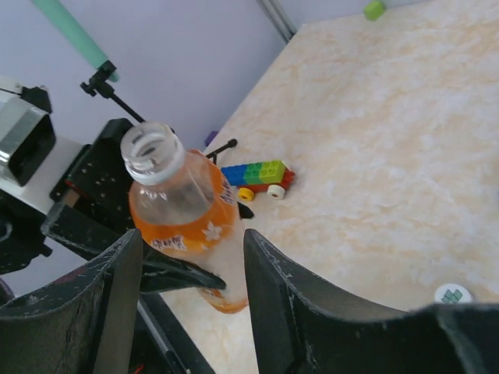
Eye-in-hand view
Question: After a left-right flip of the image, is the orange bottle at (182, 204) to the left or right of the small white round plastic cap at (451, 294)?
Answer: right

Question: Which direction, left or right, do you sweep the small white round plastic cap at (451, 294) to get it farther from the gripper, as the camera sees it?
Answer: right

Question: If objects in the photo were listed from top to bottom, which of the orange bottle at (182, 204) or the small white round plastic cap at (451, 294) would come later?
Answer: the small white round plastic cap

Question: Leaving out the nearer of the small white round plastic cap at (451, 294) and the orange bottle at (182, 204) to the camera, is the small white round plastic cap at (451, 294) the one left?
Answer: yes

